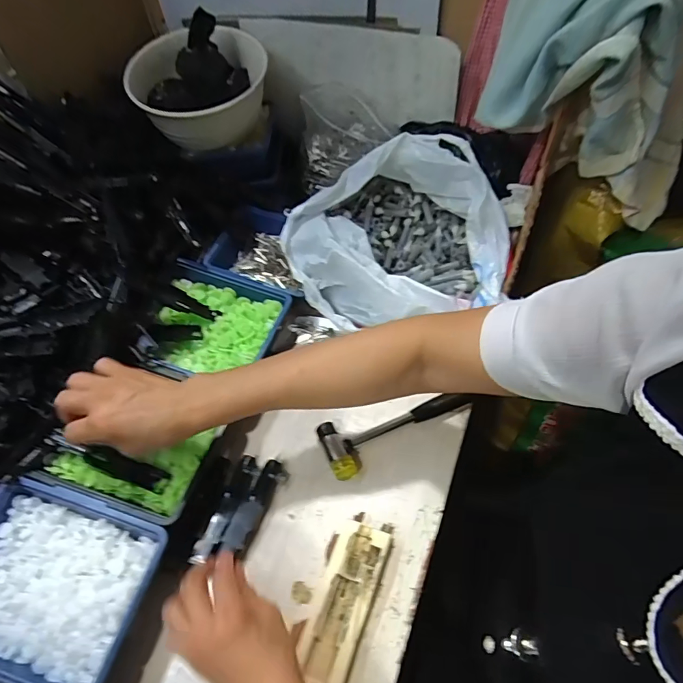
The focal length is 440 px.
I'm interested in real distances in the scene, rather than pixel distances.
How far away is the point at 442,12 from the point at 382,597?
642 mm

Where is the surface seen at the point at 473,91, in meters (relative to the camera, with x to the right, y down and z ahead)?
(0.157, -0.294, 0.576)

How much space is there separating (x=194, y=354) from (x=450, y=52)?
1.465ft

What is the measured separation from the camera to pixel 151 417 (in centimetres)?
34.3

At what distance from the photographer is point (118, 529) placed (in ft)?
1.25

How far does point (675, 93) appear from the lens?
1.311ft

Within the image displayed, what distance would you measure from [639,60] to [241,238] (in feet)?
1.45

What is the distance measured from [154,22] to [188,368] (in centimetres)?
47.0

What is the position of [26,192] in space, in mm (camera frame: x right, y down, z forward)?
(-327, -151, 466)

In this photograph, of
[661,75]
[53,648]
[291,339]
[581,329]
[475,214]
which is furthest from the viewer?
[291,339]

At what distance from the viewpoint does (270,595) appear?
1.254ft

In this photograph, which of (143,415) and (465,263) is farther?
(465,263)

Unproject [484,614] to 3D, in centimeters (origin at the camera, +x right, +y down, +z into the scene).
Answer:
(17.7, 34.0, 51.7)

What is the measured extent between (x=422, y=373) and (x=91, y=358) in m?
0.33

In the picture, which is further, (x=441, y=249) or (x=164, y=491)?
(x=441, y=249)

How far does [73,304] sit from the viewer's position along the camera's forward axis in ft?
1.50

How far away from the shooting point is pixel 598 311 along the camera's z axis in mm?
256

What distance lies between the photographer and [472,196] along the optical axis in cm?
52.3

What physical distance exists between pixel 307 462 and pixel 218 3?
565 millimetres

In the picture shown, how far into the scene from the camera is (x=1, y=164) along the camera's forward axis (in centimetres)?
47.0

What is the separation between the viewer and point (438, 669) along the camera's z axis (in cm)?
47.7

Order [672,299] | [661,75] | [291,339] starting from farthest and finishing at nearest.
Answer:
[291,339]
[661,75]
[672,299]

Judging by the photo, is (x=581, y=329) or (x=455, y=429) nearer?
(x=581, y=329)
